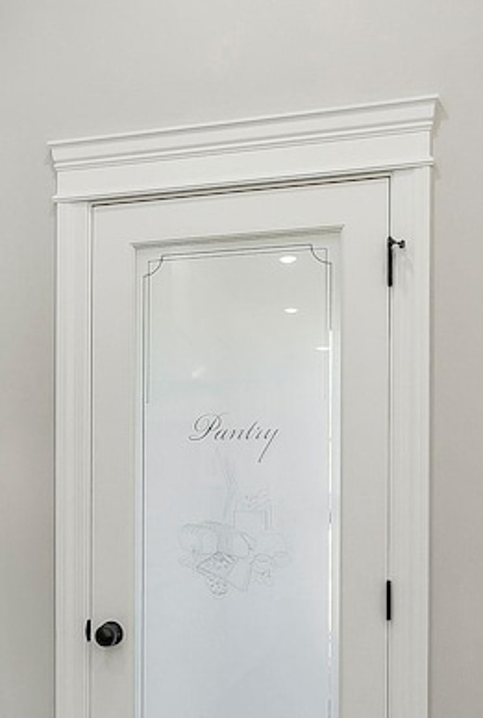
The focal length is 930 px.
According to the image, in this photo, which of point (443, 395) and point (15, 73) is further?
point (15, 73)

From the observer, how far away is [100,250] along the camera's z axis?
237 centimetres

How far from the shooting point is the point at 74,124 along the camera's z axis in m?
2.45

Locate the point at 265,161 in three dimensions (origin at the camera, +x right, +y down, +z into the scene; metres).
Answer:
(0.06, -0.46, 2.26)

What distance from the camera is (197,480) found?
2240 millimetres

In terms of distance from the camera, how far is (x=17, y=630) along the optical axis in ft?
7.69

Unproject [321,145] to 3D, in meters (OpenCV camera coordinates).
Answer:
(0.19, -0.49, 2.22)

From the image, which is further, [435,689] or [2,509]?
[2,509]

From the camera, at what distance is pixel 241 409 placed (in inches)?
87.8

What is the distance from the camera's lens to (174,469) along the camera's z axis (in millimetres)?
2262

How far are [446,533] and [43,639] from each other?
1.06 meters

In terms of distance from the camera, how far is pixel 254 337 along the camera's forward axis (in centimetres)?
224

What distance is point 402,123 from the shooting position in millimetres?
2155

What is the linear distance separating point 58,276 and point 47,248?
96 millimetres

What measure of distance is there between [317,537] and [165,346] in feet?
1.97

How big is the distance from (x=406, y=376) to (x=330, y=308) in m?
0.25

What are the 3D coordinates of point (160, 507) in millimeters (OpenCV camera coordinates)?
(-201, 372, 2263)

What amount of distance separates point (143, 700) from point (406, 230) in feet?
4.23

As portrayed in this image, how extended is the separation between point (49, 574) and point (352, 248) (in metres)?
1.11

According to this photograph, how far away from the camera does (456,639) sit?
2026 millimetres

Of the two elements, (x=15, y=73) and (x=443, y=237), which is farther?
(x=15, y=73)
